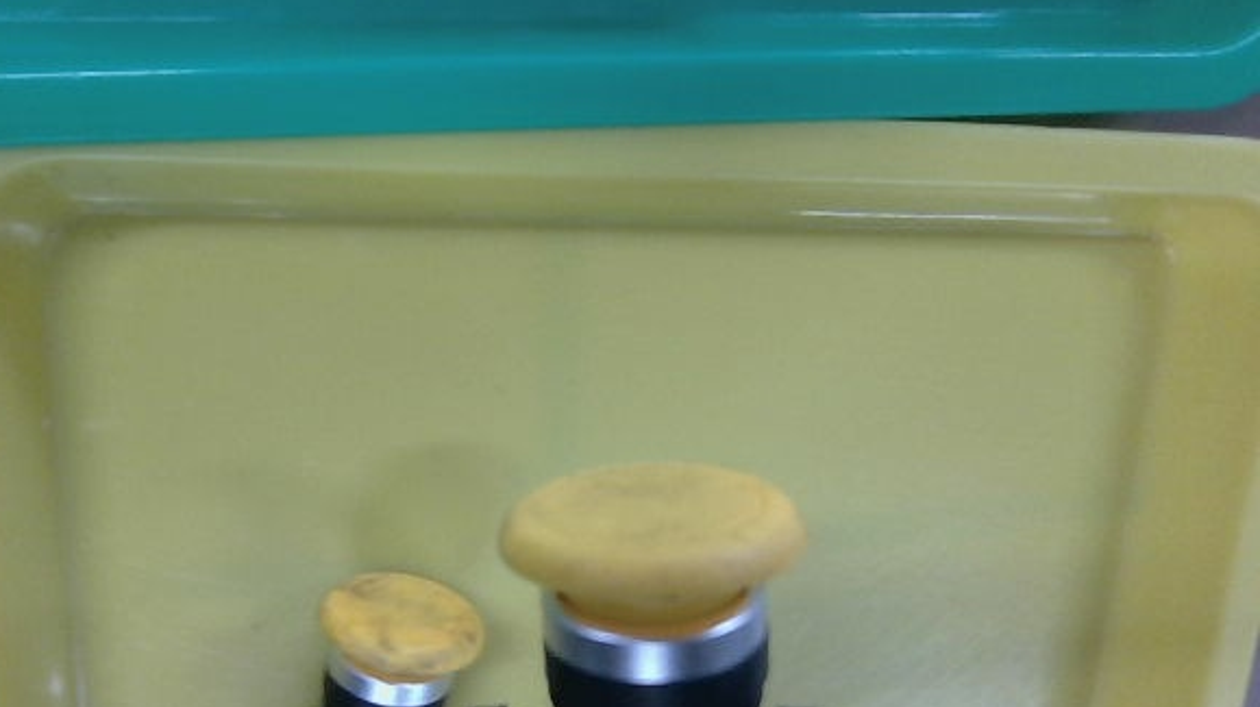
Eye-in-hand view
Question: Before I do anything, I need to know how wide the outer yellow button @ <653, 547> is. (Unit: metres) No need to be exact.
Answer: 0.04

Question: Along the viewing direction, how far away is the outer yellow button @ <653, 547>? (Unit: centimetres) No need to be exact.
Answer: 13

